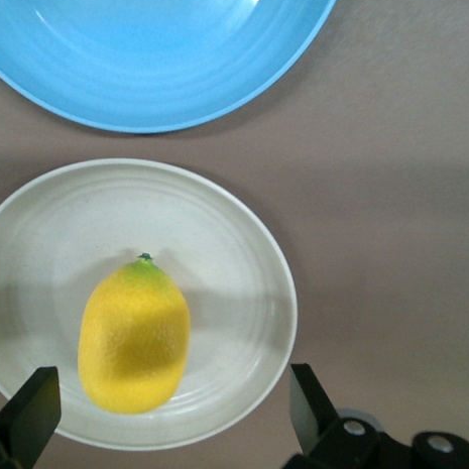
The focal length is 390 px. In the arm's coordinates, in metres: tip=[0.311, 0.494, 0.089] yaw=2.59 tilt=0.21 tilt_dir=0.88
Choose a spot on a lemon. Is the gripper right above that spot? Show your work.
Lemon: at (134, 332)
Spot straight below the gripper: (181, 317)
Error right in the picture ≈ -0.022 m
Error up in the picture ≈ 0.001 m
Picture right, in the arm's axes = (cos(yaw), sin(yaw)) = (cos(2.59), sin(2.59)) = (-0.852, 0.524)
Picture up, in the arm's axes = (-sin(yaw), cos(yaw)) = (-0.524, -0.852)
Move = error right × picture right + error up × picture up = -0.022 × (-0.852, 0.524) + 0.001 × (-0.524, -0.852) = (0.018, -0.012) m
Goal = tip + move = (0.311, 0.494) + (0.018, -0.012) = (0.329, 0.482) m
Distance to move = √(0.018² + (-0.012)²) = 0.022 m
Lined up (within 0.02 m)? 0.022 ≥ 0.02, so no
